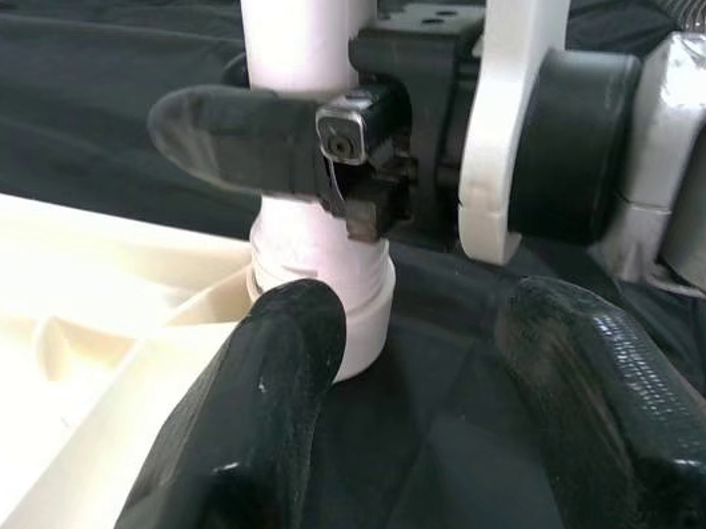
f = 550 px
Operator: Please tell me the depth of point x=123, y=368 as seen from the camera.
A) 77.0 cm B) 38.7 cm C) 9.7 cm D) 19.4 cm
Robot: D
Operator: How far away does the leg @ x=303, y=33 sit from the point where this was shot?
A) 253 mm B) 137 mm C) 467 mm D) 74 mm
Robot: B
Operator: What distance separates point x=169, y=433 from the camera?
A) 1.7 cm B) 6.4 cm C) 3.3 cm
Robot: B
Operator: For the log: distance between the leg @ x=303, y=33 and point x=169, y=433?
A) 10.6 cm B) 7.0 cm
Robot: A
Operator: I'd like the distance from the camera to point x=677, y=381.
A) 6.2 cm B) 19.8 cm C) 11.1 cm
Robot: A
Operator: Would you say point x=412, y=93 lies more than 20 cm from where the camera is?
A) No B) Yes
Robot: A
